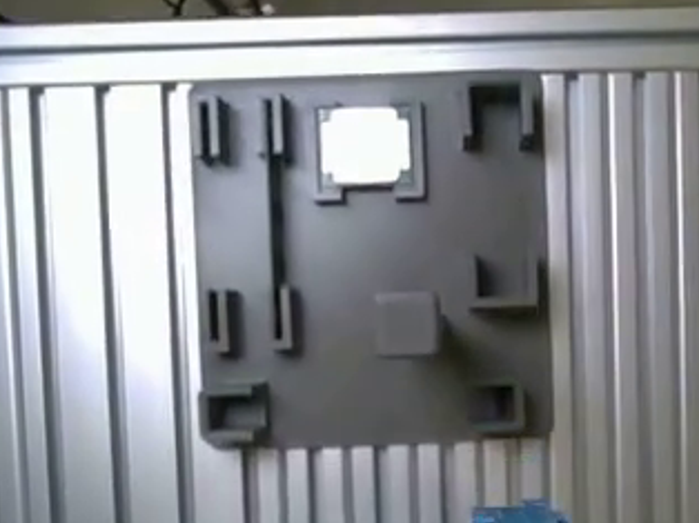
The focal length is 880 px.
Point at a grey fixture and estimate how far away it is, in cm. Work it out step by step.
Position in the image: (370, 261)
Opposite edges: (367, 81), (376, 445)
Size in pixels = sqrt((376 - 367)^2 + (445 - 81)^2) = 364 px
Actual size ≈ 21.5 cm
Distance from the camera = focal length * actual size / size in pixels = 880 * 21.5 / 364 = 52.0 cm
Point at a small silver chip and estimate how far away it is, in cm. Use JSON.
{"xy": [366, 145], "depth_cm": 49.8}
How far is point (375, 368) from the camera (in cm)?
52.2
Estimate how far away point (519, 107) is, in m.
0.511
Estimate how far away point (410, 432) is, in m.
0.525
